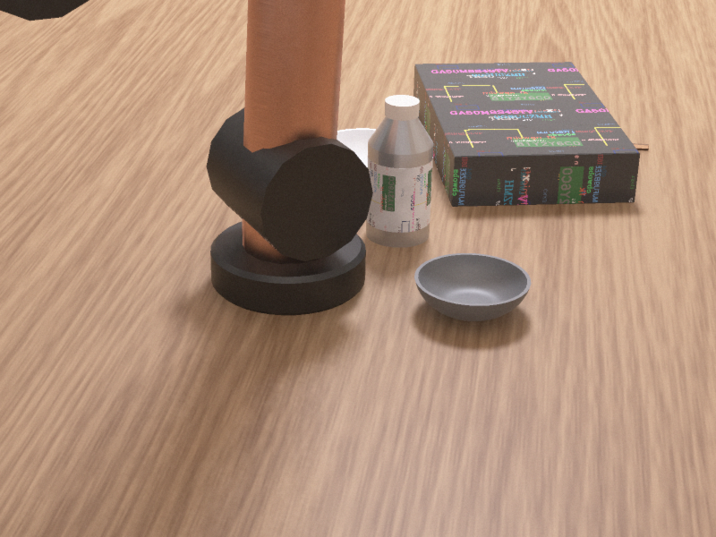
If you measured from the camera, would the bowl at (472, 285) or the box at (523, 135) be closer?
the bowl

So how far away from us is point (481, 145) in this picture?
approximately 1.34 metres

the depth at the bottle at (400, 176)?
approximately 1.22 metres

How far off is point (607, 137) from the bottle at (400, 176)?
approximately 0.25 metres

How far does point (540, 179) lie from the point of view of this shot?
approximately 1.33 metres

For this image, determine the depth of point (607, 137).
approximately 1.37 metres

